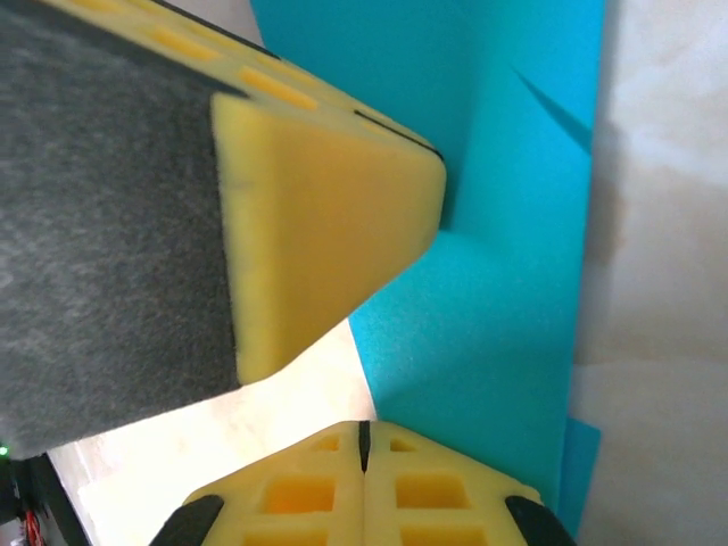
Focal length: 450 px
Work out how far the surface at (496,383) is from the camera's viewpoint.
74 mm.
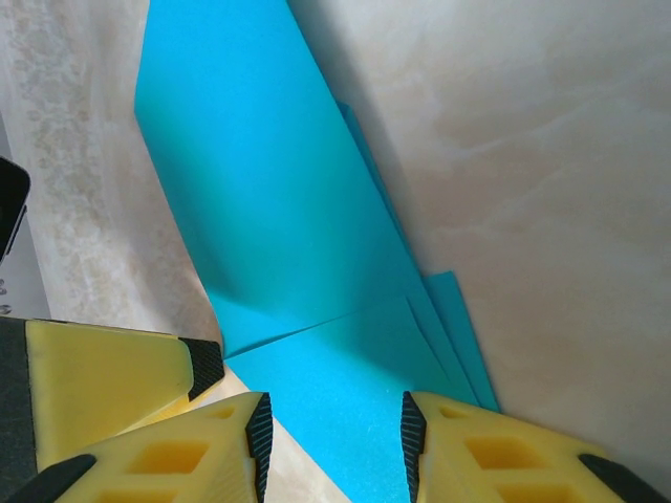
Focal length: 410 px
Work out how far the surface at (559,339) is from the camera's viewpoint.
69 mm.
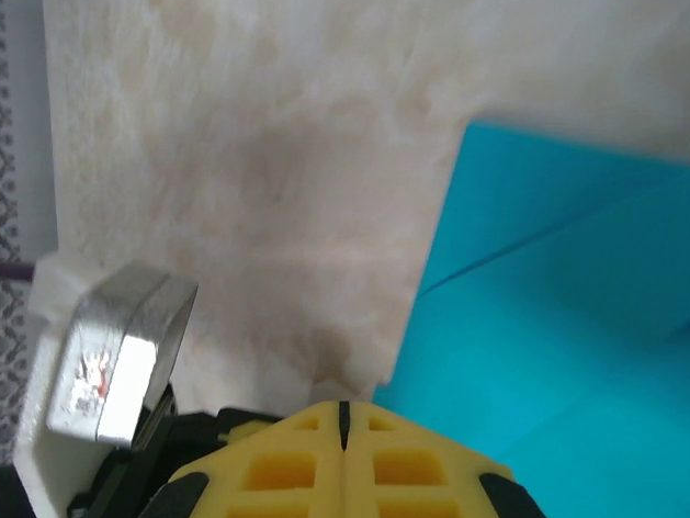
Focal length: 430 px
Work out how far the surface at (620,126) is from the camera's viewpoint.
105 mm.
